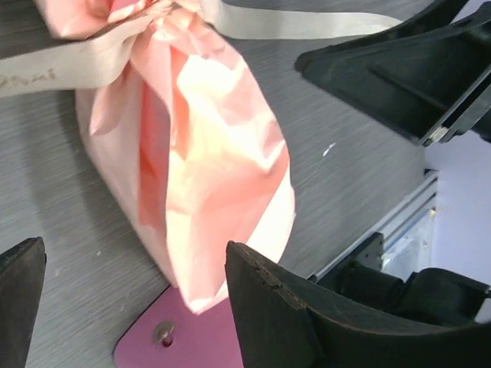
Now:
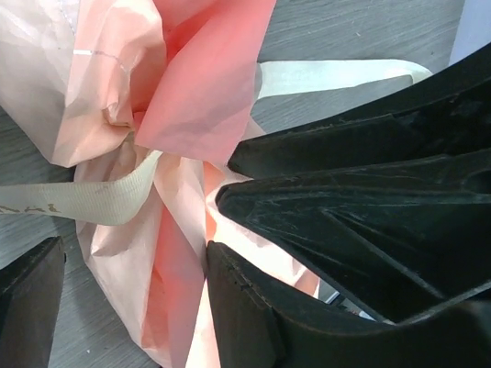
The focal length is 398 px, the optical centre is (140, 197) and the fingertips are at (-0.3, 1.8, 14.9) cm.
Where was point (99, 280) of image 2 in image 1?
[98, 162]
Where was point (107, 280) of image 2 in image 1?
[104, 158]
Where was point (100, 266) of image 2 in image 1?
[98, 146]
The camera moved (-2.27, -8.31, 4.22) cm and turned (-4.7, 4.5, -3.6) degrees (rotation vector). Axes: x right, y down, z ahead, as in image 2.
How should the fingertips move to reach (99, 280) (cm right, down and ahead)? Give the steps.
In image 1: (98, 162)
Lens distortion: small
With the camera's turn undone = (98, 162) rotated by (4.7, -4.5, 3.6) degrees = (69, 125)
Shift in y = 125 - 280 = -155 px
Pixels from centre = 125 - 197 = -72 px
Depth = (focal length * move down - pixels from centre * move ahead) / shift = (398 * (-8.31) - (-72) * 4.22) / (-155) = (-3307.38 - (-303.84)) / (-155) = -3003.54 / (-155) = 19.4 cm
Right of the camera = (x - centre x) * depth / focal length = (99 - 140) * 19.4 / 398 = -2.0 cm
Down from the camera = (y - centre y) * depth / focal length = (280 - 197) * 19.4 / 398 = 4.0 cm
From the fingertips = (right, down, depth) - fingertips = (-2.0, 4.0, 19.4) - (-0.3, 1.8, 14.9) = (-1.7, 2.2, 4.5) cm
Is that point where the fingertips would close? no
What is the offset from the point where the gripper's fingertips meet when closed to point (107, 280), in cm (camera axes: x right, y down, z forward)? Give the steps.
In image 1: (104, 158)
Lens distortion: small
With the camera's turn undone = (104, 158) rotated by (4.7, -4.5, 3.6) degrees = (75, 121)
Shift in y = 121 - 280 = -159 px
Pixels from centre = 121 - 197 = -76 px
Depth = (focal length * move down - pixels from centre * move ahead) / shift = (398 * (-8.31) - (-76) * 4.22) / (-159) = (-3307.38 - (-320.72)) / (-159) = -2986.66 / (-159) = 18.8 cm
Right of the camera = (x - centre x) * depth / focal length = (107 - 140) * 18.8 / 398 = -1.6 cm
Down from the camera = (y - centre y) * depth / focal length = (280 - 197) * 18.8 / 398 = 3.9 cm
From the fingertips = (right, down, depth) - fingertips = (-1.6, 3.9, 18.8) - (-0.3, 1.8, 14.9) = (-1.3, 2.1, 3.9) cm
Is that point where the fingertips would close? no
